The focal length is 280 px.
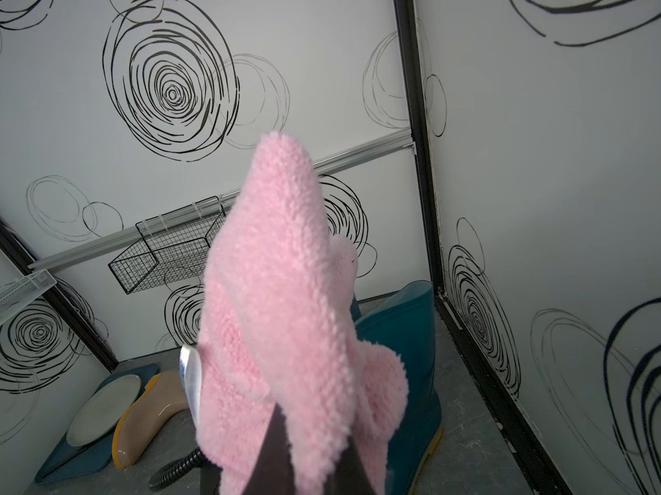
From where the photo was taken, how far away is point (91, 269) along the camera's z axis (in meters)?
0.852

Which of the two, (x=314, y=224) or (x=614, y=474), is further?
(x=614, y=474)

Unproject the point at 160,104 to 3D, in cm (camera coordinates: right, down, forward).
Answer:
(-41.6, -32.5, 63.9)

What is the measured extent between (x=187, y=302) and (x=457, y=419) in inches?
32.80

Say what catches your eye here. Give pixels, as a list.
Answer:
- wire basket (160, 261)
- cloth (284, 321)

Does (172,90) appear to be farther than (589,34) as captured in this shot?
Yes

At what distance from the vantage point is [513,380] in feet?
1.859

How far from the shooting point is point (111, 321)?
94.7 centimetres

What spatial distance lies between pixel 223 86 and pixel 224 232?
2.236 ft

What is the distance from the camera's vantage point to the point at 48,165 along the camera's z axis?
69.0 centimetres

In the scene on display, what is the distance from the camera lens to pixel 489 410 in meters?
0.537

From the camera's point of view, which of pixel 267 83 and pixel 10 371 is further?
pixel 10 371

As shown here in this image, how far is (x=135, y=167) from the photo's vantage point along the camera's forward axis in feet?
2.306

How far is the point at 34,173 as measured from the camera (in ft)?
2.285

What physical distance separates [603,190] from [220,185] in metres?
0.722

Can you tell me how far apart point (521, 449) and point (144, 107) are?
1.023 m

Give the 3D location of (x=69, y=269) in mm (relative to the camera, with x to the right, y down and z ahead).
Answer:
(-864, 67, 843)

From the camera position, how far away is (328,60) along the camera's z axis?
0.621 metres
